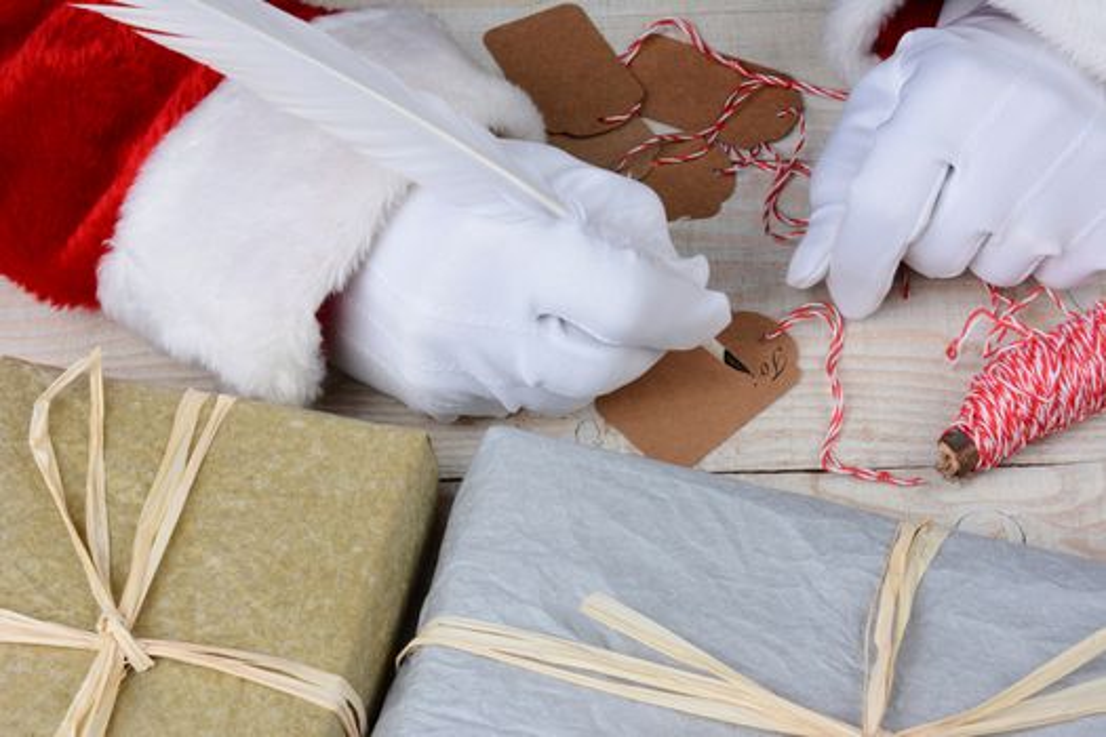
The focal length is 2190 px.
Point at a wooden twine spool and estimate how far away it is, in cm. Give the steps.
Position in the image: (1024, 384)
Edges: (942, 472), (1100, 302)
Size in the image = sqrt((1100 - 942)^2 + (472 - 302)^2) = 232 px
Actual size ≈ 7.9 cm
Distance from the camera = focal length * actual size / size in the image = 2190 * 7.9 / 232 = 74.6 cm
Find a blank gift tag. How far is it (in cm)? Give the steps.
Position in the image: (704, 392)
Edges: (624, 434), (795, 346)
Size in the image = sqrt((795 - 624)^2 + (434 - 346)^2) = 192 px
Actual size ≈ 6.9 cm
Distance from the camera = focal length * actual size / size in the image = 2190 * 6.9 / 192 = 78.7 cm
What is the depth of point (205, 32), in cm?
68.7
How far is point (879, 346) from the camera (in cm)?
79.4
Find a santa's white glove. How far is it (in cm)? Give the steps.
Position in the image: (521, 297)
Edges: (336, 331), (706, 268)
Size in the image = sqrt((706 - 336)^2 + (331 - 268)^2) = 375 px
Actual size ≈ 12.4 cm
Distance from the camera = focal length * actual size / size in the image = 2190 * 12.4 / 375 = 72.4 cm
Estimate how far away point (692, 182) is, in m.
0.836
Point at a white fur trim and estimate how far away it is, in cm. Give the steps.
Position in the image: (272, 215)
Edges: (150, 337), (449, 43)
Size in the image = sqrt((449 - 150)^2 + (337 - 43)^2) = 419 px
Actual size ≈ 14.0 cm
Distance from the camera = focal length * actual size / size in the image = 2190 * 14.0 / 419 = 73.2 cm
